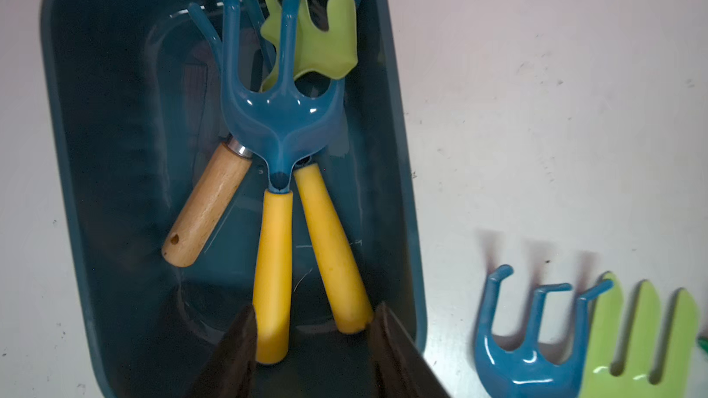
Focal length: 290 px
If the wooden handle slid a bit leftward in the camera's view, would the room between it and the gripper become larger or smaller?
Answer:
larger
If the wrist camera were remounted upside down, on which side of the gripper would the wooden handle show up in its photos, left or right?
Answer:
right
